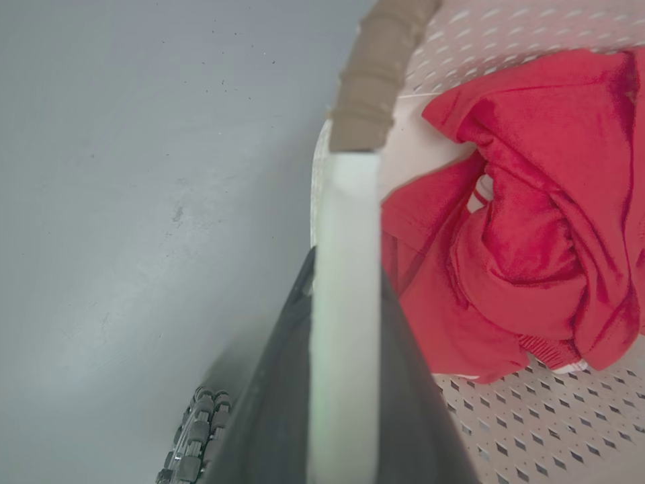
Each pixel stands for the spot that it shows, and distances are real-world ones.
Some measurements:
straight-line distance point (525, 270) to point (596, 208) ... 5.4 cm.
straight-line distance point (490, 125) to point (521, 96) ... 2.5 cm.
straight-line distance point (553, 136) to point (409, 117) ... 9.2 cm.
